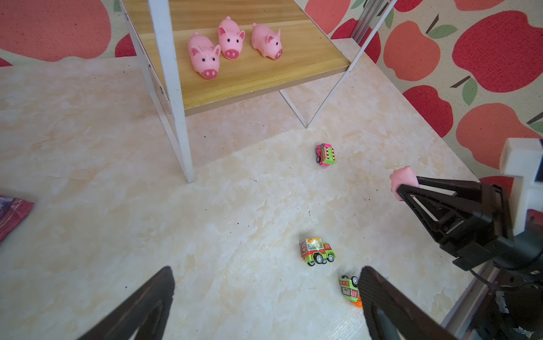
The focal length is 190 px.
Prompt: Suppose the camera sits at the origin with axes x forward, y left, z up. Where, in inches, is the pig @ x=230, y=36?
Response: (9.1, 1.7, 5.8)

Prompt: The camera defines the axes x forward, y left, z up. What's the position of the small pink toy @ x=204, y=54 relative to it in inches?
Response: (8.1, 2.7, 4.4)

